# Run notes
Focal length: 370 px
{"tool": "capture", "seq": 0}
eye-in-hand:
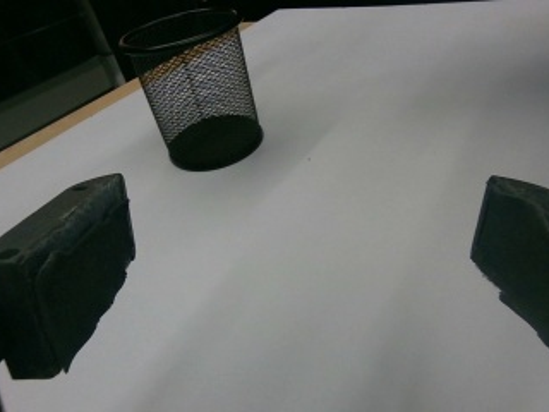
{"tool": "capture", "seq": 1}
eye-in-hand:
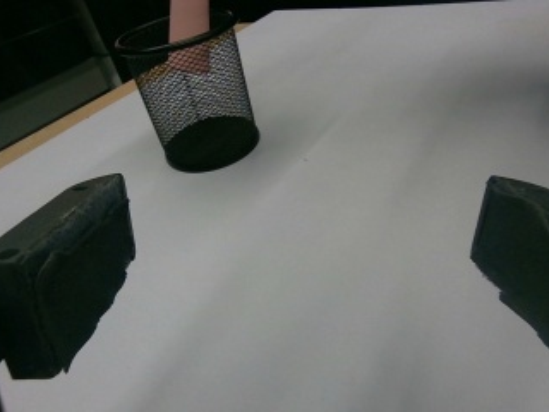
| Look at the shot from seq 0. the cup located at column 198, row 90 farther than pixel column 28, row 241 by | 194 mm |
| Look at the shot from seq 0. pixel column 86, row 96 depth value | 1751 mm |
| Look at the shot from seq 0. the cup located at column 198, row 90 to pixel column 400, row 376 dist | 214 mm |
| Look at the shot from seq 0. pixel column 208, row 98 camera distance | 264 mm |
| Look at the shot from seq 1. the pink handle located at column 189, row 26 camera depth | 265 mm |
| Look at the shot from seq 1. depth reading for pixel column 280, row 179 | 269 mm |
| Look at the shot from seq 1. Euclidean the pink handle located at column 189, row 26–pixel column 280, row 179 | 128 mm |
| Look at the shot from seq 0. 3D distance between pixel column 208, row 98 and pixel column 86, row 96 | 1766 mm |
